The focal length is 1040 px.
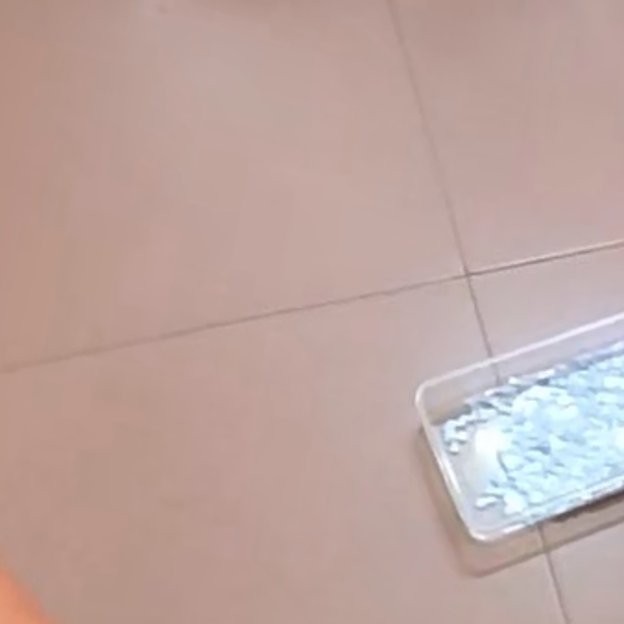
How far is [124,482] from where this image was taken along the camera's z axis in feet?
3.021

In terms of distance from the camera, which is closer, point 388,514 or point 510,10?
point 388,514

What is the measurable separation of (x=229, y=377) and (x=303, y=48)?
50.4 centimetres

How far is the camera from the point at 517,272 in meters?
1.024

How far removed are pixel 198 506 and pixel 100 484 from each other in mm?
85

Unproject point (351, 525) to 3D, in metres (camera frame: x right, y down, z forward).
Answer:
(0.035, 0.180, 0.888)

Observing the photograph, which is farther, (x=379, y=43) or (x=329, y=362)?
(x=379, y=43)

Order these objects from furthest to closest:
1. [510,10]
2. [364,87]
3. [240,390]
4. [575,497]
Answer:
1. [510,10]
2. [364,87]
3. [240,390]
4. [575,497]

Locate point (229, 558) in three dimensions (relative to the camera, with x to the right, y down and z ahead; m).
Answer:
(-0.066, 0.203, 0.884)

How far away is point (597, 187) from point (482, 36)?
0.282 m

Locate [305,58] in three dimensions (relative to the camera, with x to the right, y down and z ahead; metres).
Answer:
(-0.007, -0.312, 1.281)

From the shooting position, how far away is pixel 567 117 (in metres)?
1.513

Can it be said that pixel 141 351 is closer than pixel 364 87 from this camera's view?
Yes

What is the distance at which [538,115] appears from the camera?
5.034 ft

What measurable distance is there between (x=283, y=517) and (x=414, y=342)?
203 millimetres

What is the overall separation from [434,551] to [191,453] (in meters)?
0.230

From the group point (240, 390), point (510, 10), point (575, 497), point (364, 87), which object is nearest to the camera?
point (575, 497)

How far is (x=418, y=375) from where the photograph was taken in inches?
37.28

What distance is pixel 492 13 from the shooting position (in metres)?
1.485

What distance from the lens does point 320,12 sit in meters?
1.340

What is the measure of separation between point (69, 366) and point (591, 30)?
88.2 cm

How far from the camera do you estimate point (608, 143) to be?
4.847 feet

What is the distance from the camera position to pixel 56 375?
980 millimetres
